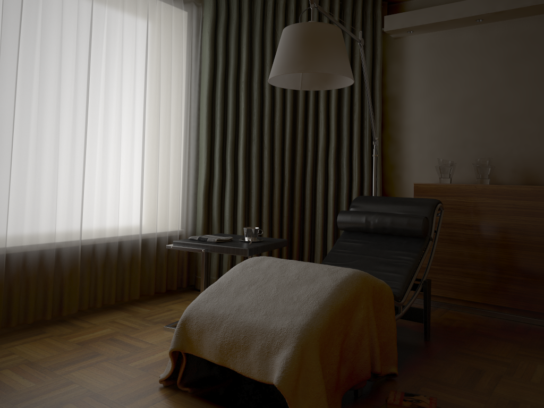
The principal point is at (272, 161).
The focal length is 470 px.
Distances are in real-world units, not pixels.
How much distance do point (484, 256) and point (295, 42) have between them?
2044 mm

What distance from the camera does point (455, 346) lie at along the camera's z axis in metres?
2.60

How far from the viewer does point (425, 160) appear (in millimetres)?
3933

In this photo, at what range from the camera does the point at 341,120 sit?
3.95 metres

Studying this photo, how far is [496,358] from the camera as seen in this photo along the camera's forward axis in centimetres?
242

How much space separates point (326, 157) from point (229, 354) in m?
2.42

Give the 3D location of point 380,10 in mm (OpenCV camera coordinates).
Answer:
(925, -1285, 3995)

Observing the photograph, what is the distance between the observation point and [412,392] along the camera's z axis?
2.00 metres

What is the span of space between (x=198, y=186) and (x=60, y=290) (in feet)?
4.20

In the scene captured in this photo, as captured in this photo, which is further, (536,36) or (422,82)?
(422,82)

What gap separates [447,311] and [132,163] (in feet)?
7.97

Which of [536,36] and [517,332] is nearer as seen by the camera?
[517,332]

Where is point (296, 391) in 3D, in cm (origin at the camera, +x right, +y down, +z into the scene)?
(8, 78, 160)

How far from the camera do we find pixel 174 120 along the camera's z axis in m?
3.61

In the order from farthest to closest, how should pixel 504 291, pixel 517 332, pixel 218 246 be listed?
pixel 504 291 > pixel 517 332 > pixel 218 246

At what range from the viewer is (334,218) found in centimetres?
388

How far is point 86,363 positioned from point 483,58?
3.44m

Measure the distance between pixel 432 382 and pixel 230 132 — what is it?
7.50 feet

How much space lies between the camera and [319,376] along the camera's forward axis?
64.3 inches

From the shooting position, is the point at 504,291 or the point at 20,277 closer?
the point at 20,277

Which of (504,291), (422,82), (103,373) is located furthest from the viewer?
(422,82)

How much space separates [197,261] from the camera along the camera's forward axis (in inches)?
146

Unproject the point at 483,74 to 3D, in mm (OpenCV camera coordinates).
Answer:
(1666, -690, 3692)
